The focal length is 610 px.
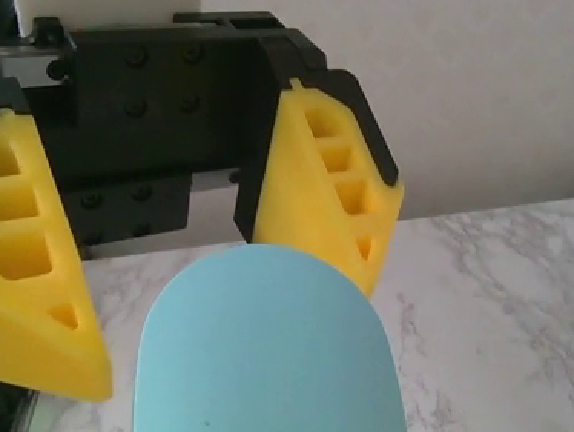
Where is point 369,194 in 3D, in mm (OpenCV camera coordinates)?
(21, -5, 161)

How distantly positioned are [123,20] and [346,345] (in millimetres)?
129

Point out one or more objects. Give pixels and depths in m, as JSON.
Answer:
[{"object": "teal oval charging case", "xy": [267, 422], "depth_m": 0.082}]

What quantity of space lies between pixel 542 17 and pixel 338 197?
67.4cm

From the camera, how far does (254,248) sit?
99 millimetres

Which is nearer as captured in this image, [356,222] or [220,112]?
[356,222]

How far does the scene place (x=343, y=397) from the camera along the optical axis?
0.285 ft

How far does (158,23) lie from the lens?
7.18 inches

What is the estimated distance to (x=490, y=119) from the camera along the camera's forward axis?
79.2 centimetres

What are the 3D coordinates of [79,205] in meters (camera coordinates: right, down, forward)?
(-0.063, -0.003, 0.183)

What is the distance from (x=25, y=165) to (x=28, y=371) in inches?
1.76

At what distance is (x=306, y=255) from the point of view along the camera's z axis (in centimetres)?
10.0

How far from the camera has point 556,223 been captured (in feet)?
2.446

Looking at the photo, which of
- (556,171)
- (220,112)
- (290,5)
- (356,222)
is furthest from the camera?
(556,171)

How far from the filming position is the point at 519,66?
2.491ft

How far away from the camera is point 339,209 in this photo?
0.154 m

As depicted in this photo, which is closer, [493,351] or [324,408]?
[324,408]

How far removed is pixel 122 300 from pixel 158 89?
53.3 cm
